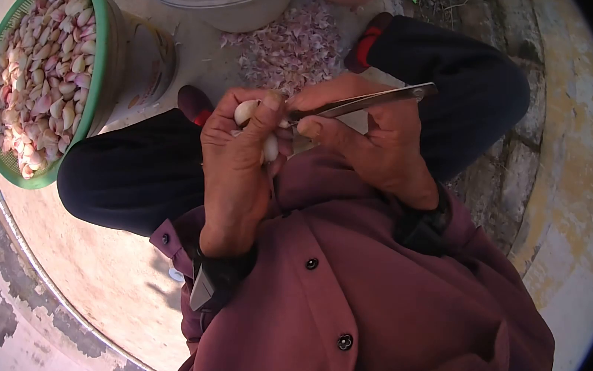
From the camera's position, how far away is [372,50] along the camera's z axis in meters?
0.465

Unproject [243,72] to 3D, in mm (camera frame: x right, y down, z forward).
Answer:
(-143, -316, 570)

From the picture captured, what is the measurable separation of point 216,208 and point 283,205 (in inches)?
5.19

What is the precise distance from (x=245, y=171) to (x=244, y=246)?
0.271 ft

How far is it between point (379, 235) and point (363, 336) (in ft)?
0.350

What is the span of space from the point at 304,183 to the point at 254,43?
46.1cm

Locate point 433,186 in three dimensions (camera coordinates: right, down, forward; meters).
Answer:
(0.146, 0.001, 0.210)

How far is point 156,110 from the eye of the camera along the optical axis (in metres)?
0.580

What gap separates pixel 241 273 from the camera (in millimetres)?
214

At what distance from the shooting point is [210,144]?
18.1 cm

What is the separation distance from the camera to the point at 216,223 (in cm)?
18.3

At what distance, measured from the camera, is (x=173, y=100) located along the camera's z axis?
1.819ft

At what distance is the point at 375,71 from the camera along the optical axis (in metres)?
0.607

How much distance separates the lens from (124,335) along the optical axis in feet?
3.769

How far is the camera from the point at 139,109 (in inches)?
21.74

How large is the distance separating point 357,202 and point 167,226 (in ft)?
0.743

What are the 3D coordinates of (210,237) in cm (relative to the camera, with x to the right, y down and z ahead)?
(-7.7, 4.7, 19.1)
